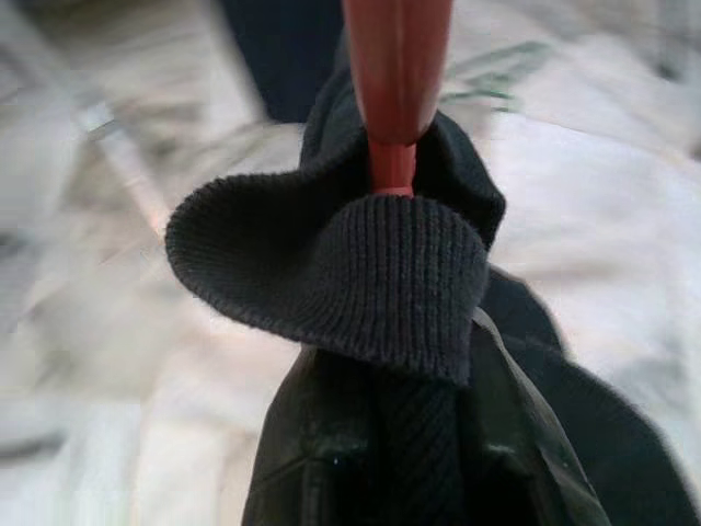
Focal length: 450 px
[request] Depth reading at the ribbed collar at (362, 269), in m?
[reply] roughly 0.062 metres
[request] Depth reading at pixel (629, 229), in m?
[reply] roughly 0.850 metres
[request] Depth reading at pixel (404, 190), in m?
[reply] roughly 0.077 metres
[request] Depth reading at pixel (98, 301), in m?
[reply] roughly 0.862 metres
